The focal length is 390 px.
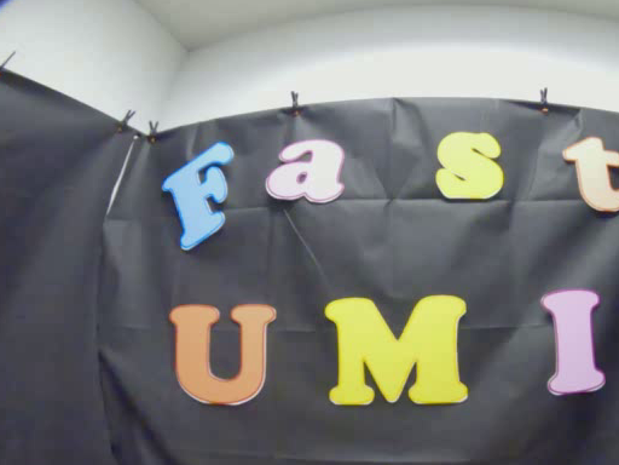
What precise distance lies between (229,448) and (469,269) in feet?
2.794

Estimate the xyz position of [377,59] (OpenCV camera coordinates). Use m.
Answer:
(0.197, -0.778, 1.357)

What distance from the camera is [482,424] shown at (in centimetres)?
76.1

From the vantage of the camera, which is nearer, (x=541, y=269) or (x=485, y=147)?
(x=541, y=269)

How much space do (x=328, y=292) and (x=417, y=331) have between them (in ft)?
0.835

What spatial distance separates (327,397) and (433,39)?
1.522m

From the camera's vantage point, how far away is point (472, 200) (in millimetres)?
995

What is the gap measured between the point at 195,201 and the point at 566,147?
44.59 inches

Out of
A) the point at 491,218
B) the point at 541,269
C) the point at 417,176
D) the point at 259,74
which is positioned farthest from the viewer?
the point at 259,74

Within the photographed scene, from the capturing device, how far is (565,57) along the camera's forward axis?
1.164m

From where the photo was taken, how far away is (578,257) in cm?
85.4

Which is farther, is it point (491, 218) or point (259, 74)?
point (259, 74)

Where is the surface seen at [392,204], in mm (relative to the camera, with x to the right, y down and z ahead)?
(218, -90, 1040)

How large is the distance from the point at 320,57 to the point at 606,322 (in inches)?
58.43

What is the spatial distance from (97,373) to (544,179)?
4.819 ft

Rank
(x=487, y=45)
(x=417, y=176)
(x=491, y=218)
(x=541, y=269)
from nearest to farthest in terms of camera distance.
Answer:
(x=541, y=269), (x=491, y=218), (x=417, y=176), (x=487, y=45)

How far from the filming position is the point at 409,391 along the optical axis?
85.1 cm

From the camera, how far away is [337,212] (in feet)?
3.471

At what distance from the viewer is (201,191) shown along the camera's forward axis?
1.151m

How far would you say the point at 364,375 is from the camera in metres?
0.898

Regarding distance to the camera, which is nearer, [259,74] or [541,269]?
[541,269]

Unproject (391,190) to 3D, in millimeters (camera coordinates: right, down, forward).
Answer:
(216, -134, 1052)

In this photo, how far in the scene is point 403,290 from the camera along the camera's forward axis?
0.944 meters
